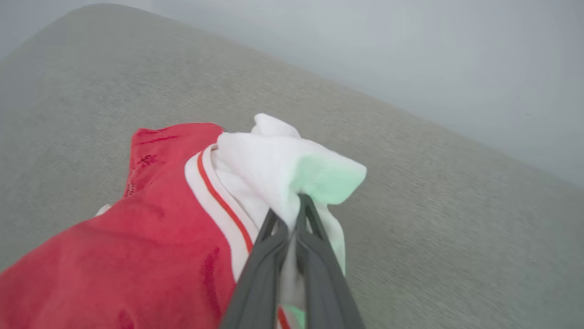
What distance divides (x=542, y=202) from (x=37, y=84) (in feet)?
2.154

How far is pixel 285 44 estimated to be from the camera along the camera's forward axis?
459 mm

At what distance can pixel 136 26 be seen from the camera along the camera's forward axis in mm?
390

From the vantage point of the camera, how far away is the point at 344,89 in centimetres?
31.8

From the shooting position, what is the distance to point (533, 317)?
0.192 m

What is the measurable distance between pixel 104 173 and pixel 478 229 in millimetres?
379

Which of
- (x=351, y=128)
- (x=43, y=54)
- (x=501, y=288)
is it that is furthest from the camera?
(x=43, y=54)

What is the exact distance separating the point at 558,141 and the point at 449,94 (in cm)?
17.3

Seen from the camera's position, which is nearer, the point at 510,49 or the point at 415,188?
the point at 415,188

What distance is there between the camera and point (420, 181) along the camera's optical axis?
250 millimetres

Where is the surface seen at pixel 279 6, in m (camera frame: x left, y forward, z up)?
(0.021, 0.401, 0.266)

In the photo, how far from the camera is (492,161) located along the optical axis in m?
0.268

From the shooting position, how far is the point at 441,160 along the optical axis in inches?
10.44

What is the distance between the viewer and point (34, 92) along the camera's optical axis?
32.4cm

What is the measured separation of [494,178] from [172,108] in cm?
37.1

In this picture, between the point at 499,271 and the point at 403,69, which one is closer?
the point at 499,271

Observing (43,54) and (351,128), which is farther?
(43,54)

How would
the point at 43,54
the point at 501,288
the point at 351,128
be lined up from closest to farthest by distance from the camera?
the point at 501,288, the point at 351,128, the point at 43,54

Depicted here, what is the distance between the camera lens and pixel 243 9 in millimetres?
439

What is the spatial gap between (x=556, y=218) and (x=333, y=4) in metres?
0.376

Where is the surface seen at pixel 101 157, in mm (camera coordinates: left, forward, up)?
(213, 264, 8)

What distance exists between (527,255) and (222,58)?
40.8cm

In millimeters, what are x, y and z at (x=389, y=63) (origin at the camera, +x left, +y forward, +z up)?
(-158, 395, 163)
